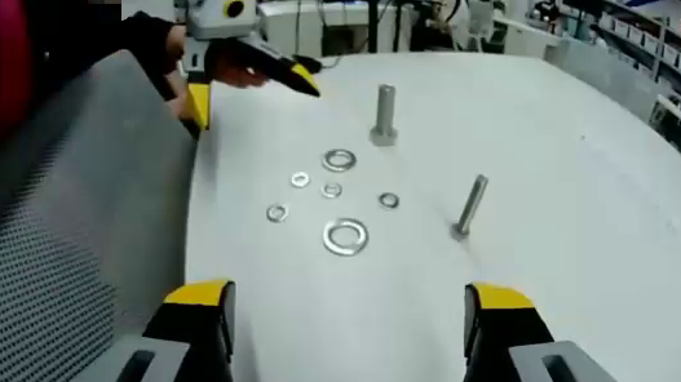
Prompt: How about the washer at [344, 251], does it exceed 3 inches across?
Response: no

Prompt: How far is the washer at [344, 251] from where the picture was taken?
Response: about 7.9 inches

